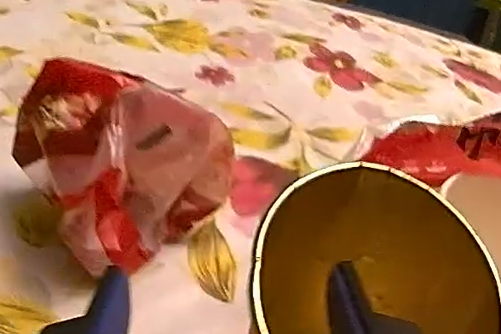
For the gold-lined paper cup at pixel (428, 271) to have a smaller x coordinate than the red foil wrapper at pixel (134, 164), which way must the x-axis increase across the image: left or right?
left

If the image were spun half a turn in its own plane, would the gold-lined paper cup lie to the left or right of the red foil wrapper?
left

